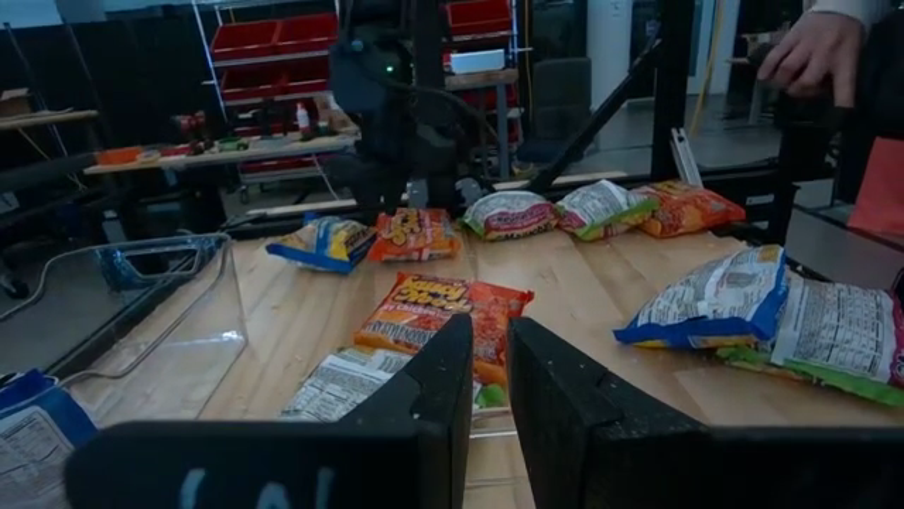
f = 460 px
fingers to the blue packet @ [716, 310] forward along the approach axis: 21.4 centimetres
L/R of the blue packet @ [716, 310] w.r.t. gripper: right
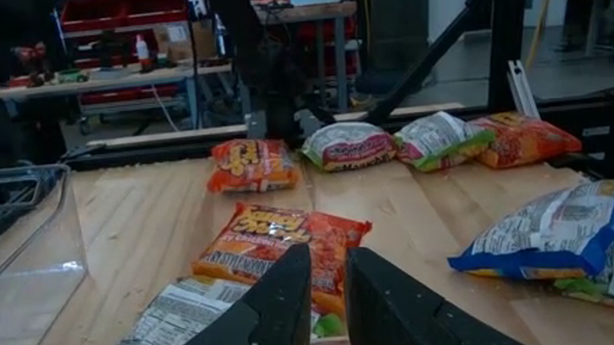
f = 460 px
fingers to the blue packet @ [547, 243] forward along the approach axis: 21.4 centimetres
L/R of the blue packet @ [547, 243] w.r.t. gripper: right
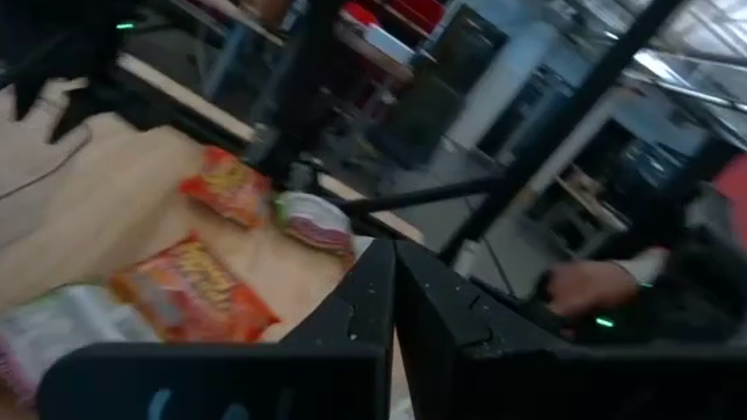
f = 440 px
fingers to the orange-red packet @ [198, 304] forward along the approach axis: 25.3 centimetres
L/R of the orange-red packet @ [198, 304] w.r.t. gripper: left
